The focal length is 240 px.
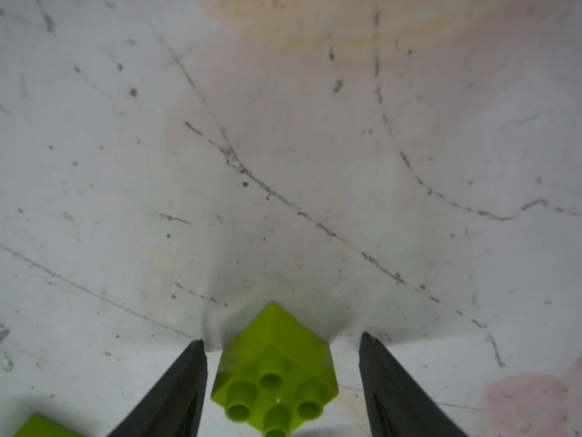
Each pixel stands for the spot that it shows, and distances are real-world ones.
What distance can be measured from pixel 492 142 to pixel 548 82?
0.80 inches

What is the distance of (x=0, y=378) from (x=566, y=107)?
234 mm

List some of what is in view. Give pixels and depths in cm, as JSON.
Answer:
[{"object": "green brick", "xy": [274, 363], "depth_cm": 7.7}]

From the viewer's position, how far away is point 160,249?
0.286ft

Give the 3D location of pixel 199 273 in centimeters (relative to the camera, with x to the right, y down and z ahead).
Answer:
(-3.5, 1.9, 9.1)

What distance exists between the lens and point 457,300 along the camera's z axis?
0.098 m

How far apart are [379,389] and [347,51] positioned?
3.98 inches

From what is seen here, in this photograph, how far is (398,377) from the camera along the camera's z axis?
7.6cm

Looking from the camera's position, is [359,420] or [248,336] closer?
[248,336]

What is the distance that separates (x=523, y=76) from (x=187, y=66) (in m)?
0.100

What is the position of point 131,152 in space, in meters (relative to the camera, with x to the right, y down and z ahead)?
(-0.052, -0.020, 0.077)

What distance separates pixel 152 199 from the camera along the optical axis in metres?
0.082

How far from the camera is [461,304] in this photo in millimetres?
99

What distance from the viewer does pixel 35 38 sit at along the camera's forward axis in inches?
2.61

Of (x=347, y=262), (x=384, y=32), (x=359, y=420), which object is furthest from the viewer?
(x=359, y=420)

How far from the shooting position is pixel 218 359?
10.3 cm

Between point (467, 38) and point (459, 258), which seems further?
point (459, 258)

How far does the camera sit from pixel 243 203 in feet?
0.273
